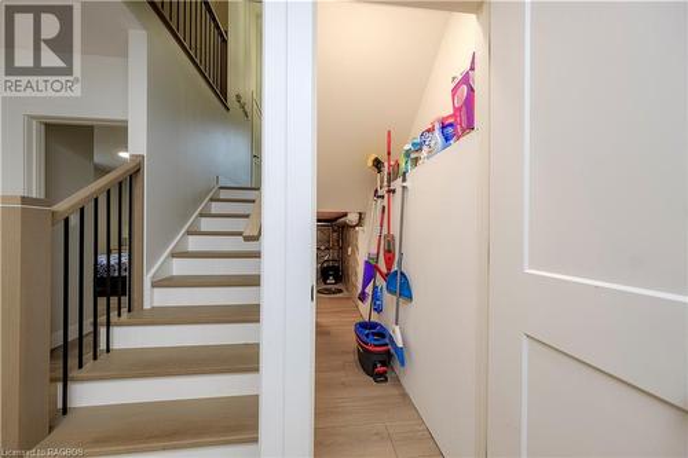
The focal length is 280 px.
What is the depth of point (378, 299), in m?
2.312
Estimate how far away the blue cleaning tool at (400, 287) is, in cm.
178.9
